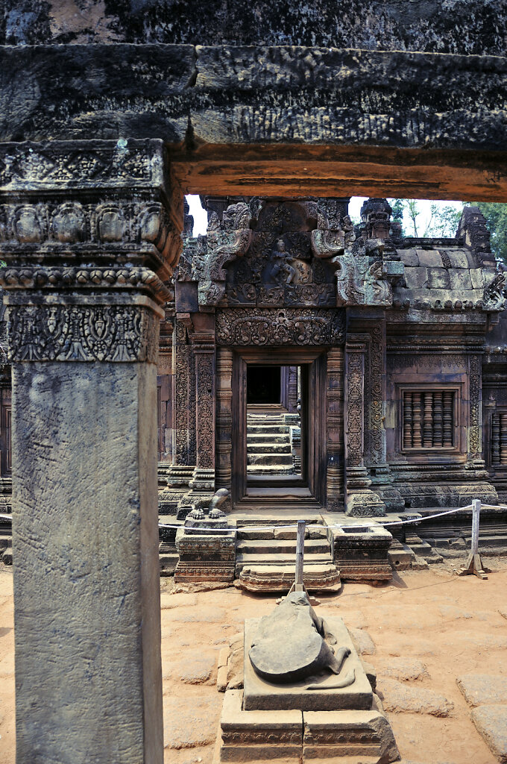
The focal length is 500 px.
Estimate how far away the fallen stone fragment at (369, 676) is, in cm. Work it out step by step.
Edges: (362, 660), (375, 691)
Actual size ≈ 30.5 cm
Apparent size = √((375 - 362)² + (691 - 660)²) = 34 px
Depth = focal length × actual size / apparent size = 500 × 30.5 / 34 = 448.5 cm
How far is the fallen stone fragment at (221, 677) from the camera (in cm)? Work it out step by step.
Edges: (222, 665), (221, 692)
Actual size ≈ 25.0 cm
Apparent size = √((222 - 221)² + (692 - 665)²) = 27 px
Depth = focal length × actual size / apparent size = 500 × 25.0 / 27 = 463.0 cm
